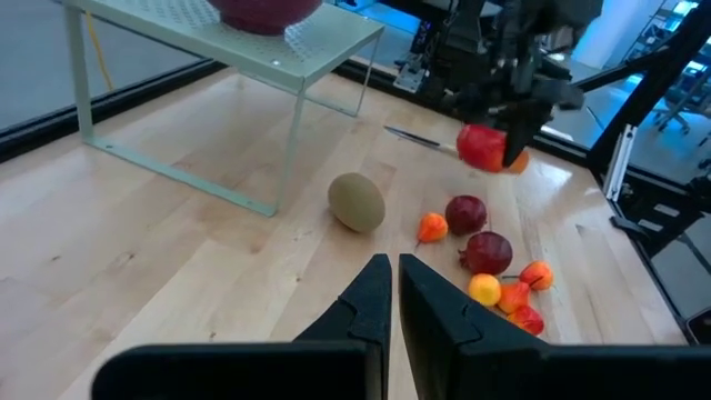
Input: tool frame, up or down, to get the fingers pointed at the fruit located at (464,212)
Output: down
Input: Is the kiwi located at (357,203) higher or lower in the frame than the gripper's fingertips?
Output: higher
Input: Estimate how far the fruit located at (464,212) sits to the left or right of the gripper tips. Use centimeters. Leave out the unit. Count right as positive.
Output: +11.1
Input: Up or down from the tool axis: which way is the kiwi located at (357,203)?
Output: down
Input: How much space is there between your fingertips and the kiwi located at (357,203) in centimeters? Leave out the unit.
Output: 26.4
